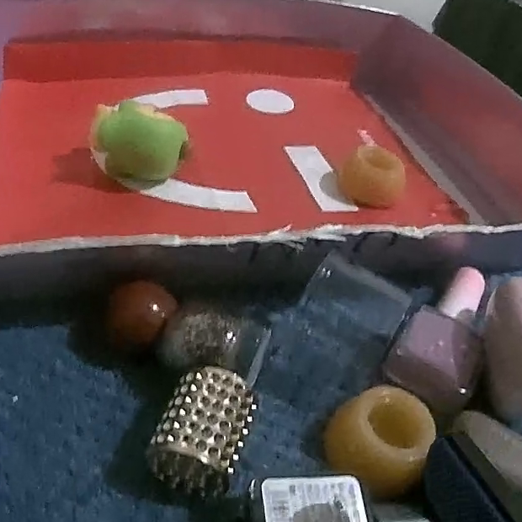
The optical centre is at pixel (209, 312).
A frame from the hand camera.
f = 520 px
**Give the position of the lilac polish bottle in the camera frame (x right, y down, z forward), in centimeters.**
[8.2, 2.0, 17.1]

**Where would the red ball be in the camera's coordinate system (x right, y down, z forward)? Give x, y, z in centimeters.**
[-2.1, 0.8, 16.2]

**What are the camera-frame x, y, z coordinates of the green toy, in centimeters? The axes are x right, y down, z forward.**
[-3.1, -6.5, 22.9]

